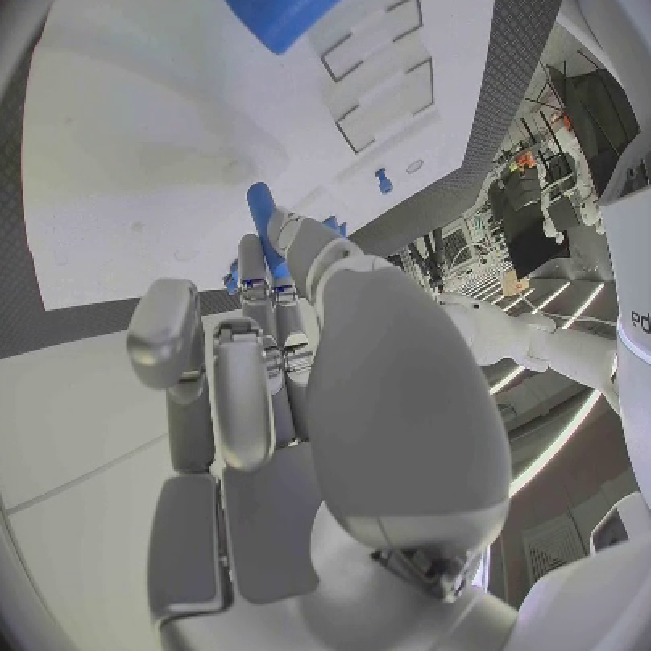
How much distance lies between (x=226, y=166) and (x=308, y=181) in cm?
7.8

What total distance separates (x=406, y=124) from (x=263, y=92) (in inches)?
4.76

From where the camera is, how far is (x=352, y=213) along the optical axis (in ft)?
0.898

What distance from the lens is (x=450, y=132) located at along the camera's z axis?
0.559 ft

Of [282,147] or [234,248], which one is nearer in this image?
[282,147]

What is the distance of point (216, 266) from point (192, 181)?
0.142 m

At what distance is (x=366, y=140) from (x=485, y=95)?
0.144 metres

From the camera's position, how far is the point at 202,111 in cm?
8.0

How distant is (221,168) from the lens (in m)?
0.119

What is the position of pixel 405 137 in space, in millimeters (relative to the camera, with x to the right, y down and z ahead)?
(71, -135, 159)

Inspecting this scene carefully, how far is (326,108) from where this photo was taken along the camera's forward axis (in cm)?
11.0

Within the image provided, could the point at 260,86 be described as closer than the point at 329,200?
Yes

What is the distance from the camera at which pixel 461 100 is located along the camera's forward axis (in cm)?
12.8

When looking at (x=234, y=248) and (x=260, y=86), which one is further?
(x=234, y=248)

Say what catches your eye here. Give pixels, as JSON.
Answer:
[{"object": "peg", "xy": [265, 229]}]

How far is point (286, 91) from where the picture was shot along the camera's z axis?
0.299 ft

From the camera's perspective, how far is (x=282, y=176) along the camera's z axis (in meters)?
0.156

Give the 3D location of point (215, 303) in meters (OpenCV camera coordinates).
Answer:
(-0.207, -0.031, 0.378)
